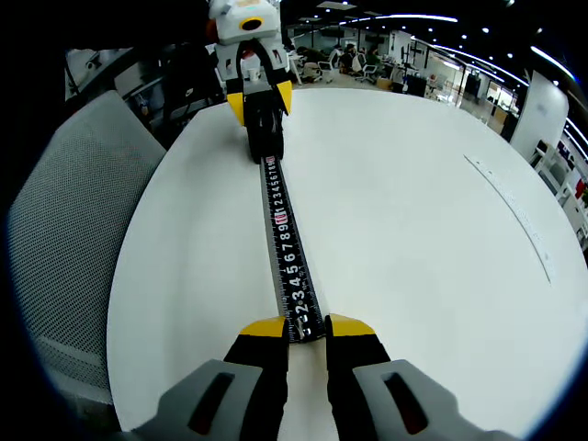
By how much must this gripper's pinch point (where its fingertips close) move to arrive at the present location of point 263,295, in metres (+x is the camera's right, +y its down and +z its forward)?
(-0.032, -0.009, 0.013)

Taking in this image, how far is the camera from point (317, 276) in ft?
0.48

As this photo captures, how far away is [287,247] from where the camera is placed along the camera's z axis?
5.92 inches

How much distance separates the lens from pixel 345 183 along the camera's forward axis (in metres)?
0.21

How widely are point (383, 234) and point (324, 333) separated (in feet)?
0.34

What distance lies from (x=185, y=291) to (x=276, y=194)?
0.13m

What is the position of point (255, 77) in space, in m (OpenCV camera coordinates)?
(-0.267, -0.879, 0.889)

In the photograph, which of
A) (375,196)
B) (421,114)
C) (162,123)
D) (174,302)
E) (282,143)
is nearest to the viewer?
(174,302)

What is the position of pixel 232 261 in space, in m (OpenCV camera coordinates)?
(-0.058, 0.030, 0.157)

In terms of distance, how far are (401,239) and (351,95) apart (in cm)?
50.2

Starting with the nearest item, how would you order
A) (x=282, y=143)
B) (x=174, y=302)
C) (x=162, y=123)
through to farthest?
(x=174, y=302) < (x=282, y=143) < (x=162, y=123)

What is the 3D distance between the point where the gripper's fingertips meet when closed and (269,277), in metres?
0.04

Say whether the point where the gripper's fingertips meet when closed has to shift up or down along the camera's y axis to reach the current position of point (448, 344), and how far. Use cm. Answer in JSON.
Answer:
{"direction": "down", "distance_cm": 3.3}

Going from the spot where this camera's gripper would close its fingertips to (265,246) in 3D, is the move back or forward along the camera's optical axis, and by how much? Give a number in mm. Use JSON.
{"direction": "forward", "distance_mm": 39}

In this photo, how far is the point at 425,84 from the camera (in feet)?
9.91

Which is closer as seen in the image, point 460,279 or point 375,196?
point 460,279

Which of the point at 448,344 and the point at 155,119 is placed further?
the point at 155,119

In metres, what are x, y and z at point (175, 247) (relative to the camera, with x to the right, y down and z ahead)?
(-0.126, 0.022, 0.167)

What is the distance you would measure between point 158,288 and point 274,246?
0.12 metres

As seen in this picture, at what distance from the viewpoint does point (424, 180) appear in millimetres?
217

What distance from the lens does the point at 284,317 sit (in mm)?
103

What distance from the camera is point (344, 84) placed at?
3.28 metres

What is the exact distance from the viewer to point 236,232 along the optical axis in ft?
0.57

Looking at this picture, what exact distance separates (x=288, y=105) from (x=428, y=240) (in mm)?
235

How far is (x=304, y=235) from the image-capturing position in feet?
0.56

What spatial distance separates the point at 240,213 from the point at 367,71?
5.19 metres

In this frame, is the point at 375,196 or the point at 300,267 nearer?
the point at 300,267
